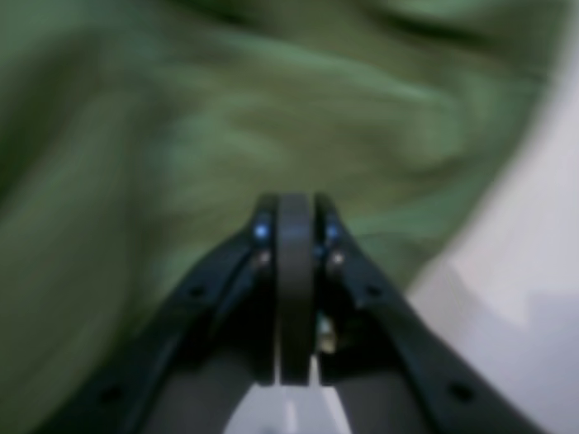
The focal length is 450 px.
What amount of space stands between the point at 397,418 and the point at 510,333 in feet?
0.37

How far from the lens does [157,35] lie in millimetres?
201

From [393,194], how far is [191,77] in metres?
0.10

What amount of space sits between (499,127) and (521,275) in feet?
0.19

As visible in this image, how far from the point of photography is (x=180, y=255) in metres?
0.18

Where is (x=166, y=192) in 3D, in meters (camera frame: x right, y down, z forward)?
(-0.051, -0.010, 0.188)

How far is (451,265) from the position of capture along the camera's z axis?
0.17 metres

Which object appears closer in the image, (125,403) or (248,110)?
(125,403)

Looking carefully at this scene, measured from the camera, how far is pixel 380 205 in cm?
18.1

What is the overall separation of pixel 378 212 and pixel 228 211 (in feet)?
0.20

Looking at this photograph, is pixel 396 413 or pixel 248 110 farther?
pixel 248 110

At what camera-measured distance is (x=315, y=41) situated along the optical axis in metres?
0.20

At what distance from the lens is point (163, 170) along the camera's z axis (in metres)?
0.19

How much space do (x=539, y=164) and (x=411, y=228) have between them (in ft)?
0.17

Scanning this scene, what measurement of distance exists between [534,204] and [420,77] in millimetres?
68

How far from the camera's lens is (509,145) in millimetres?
174

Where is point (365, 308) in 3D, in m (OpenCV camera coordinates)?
(0.014, 0.016, 0.079)

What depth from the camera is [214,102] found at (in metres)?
0.20

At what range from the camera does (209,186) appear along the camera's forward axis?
0.19 metres

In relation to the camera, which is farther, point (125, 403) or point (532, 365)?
point (532, 365)

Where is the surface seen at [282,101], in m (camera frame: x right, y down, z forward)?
(-0.003, -0.048, 0.192)
